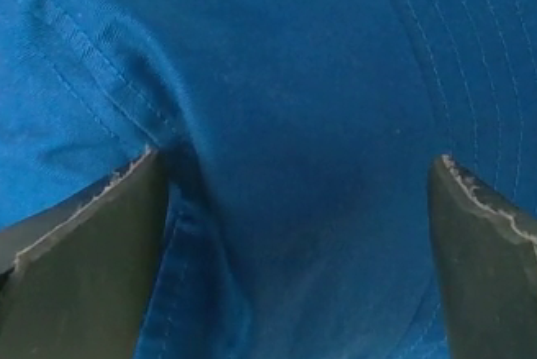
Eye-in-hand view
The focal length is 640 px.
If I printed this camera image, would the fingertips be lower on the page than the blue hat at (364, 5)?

Yes

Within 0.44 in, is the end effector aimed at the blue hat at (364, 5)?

No

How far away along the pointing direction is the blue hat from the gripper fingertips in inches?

1.6 in

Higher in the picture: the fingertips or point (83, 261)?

The fingertips

